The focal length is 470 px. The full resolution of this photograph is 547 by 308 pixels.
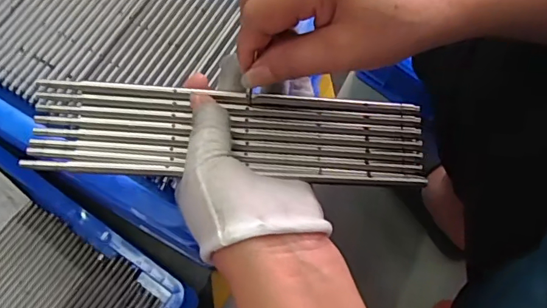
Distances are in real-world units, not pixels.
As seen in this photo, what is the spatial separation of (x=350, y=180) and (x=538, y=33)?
0.484 ft

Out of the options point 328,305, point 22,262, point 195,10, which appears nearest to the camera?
point 328,305

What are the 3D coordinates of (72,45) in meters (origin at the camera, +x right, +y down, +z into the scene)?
(-0.187, -0.102, 0.431)

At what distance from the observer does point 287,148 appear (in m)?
0.313

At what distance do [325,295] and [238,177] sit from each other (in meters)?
0.076

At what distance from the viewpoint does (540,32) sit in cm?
30.2

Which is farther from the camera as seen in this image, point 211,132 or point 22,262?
point 22,262

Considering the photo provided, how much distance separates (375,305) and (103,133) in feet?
1.711

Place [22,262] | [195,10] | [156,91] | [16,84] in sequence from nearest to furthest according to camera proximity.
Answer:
[156,91]
[16,84]
[195,10]
[22,262]

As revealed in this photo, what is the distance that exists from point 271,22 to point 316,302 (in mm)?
149

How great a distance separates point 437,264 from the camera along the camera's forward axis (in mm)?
734

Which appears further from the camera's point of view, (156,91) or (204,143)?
(156,91)

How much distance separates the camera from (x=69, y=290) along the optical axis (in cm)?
57.8

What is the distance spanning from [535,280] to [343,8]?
0.165 metres

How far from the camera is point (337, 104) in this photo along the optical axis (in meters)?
0.322

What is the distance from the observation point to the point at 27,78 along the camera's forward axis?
0.416m

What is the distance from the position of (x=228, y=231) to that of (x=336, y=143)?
0.362ft

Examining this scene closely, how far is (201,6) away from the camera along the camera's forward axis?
0.459 meters

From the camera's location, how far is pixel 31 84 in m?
0.415

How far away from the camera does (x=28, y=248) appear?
58.5 cm

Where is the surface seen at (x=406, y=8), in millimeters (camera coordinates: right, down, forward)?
(69, -75, 248)

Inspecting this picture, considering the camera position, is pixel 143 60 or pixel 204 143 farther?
pixel 143 60

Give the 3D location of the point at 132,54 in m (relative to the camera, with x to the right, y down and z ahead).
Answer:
(-0.133, -0.094, 0.440)
